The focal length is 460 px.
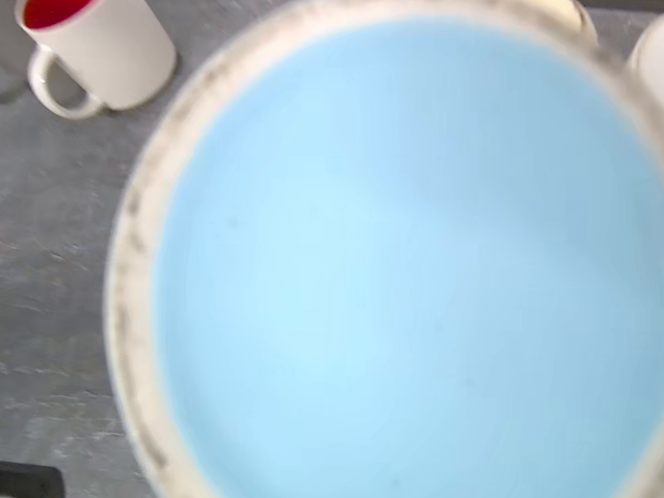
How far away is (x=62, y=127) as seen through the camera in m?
0.449

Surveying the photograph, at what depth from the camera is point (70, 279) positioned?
367 mm

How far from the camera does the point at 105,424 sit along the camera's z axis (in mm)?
305

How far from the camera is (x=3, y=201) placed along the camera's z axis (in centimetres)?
43.0

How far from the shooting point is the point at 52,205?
1.341ft

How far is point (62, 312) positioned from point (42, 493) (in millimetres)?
211

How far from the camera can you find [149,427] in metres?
0.065

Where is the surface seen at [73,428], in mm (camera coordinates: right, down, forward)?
(-166, 110, 311)

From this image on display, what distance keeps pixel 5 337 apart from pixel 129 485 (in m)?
0.160

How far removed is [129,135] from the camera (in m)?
0.418

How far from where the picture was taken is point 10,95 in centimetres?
43.6

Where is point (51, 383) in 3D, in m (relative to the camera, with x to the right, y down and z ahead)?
(-0.190, 0.088, 0.331)

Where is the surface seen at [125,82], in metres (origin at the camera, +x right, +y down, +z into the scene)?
(-0.166, -0.127, 0.405)

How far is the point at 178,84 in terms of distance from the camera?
0.427 meters

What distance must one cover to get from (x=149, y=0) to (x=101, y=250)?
0.266 m

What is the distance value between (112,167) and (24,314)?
0.127 meters
